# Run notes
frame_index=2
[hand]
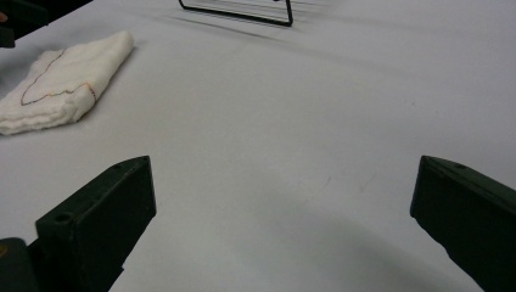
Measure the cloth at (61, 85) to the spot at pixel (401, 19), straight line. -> 34.6 centimeters
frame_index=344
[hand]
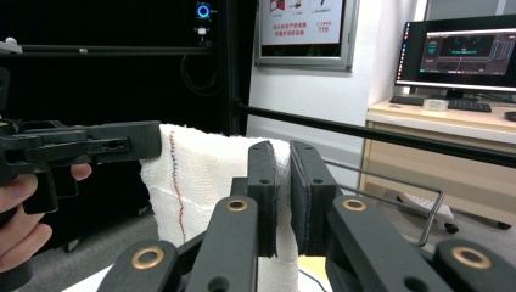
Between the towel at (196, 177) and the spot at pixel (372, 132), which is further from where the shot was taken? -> the spot at pixel (372, 132)
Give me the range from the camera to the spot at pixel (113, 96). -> 123.3 centimeters
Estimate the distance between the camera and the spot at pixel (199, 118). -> 160.1 centimeters
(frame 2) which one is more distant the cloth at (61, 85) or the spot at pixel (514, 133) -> the cloth at (61, 85)
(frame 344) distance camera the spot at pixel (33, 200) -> 17.1 centimeters
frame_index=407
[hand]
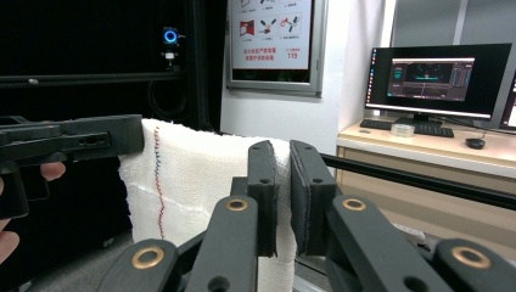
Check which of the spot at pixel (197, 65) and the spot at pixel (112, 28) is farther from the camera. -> the spot at pixel (197, 65)
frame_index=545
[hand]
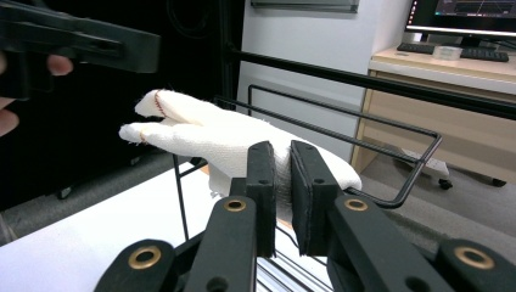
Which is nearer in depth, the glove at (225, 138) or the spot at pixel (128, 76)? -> the glove at (225, 138)
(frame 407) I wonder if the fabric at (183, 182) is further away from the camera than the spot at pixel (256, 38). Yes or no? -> no
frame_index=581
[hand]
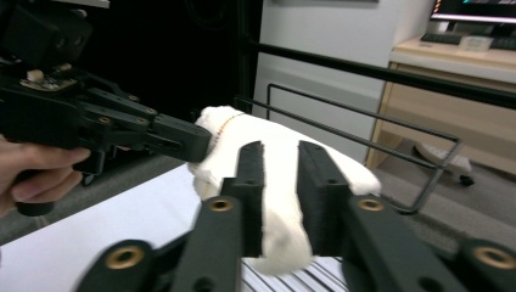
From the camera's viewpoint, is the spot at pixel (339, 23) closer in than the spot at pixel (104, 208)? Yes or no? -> no
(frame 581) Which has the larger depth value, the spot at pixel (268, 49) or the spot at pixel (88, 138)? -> the spot at pixel (268, 49)
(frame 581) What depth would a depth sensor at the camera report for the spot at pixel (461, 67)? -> 101.1 centimeters
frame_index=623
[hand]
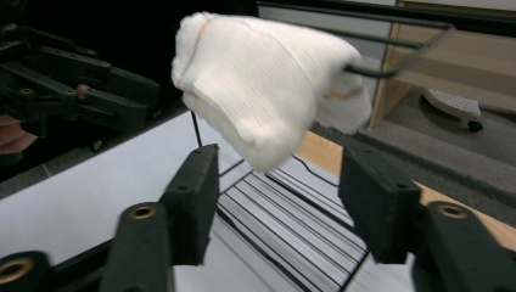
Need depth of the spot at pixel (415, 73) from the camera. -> 124.6 centimeters
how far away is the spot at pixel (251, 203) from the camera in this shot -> 40.4 centimeters
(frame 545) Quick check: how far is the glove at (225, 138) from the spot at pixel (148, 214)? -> 40.4 centimeters
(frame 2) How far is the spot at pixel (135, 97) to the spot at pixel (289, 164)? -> 17.8 centimeters
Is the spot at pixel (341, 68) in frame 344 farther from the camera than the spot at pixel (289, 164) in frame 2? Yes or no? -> yes
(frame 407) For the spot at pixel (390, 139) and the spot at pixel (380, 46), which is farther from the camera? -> the spot at pixel (380, 46)
